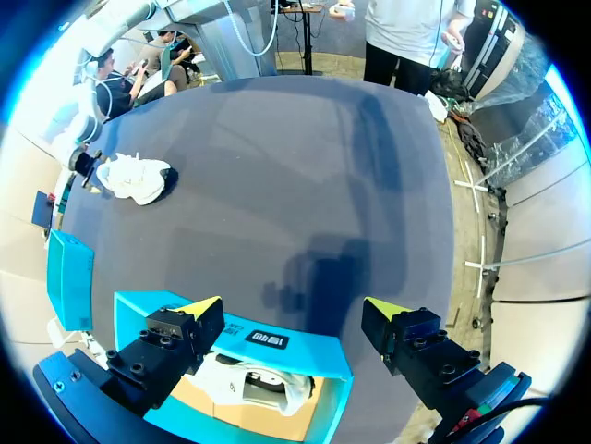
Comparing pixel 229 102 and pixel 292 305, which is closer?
pixel 292 305

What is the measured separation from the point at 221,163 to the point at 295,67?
1784 mm

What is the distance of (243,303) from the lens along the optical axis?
0.324m

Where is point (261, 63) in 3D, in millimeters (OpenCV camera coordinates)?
(-161, -815, 717)

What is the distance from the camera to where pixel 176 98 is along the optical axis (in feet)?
1.663

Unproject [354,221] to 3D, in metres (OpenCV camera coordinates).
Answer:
(0.108, -0.009, 0.341)

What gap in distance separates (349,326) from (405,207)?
24.6cm

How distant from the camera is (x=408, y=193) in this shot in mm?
343

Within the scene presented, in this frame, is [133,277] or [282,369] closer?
[282,369]

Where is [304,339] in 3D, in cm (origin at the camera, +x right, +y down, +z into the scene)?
(1.6, 17.5, 26.5)

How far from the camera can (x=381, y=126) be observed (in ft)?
1.273

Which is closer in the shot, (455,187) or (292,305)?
(292,305)

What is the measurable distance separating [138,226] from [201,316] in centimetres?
47.7

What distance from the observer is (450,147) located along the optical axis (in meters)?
1.164

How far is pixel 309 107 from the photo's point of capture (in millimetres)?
418

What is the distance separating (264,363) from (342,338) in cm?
17.3

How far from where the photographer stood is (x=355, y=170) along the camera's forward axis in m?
0.365

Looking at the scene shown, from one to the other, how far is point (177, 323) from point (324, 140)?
41.2cm

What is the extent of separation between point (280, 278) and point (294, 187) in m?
0.171

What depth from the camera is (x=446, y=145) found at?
1.170 meters

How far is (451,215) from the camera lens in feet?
1.060

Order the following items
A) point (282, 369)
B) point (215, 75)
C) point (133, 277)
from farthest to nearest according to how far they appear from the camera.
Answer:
point (215, 75) → point (133, 277) → point (282, 369)

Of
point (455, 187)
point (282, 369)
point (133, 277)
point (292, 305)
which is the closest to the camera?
point (282, 369)
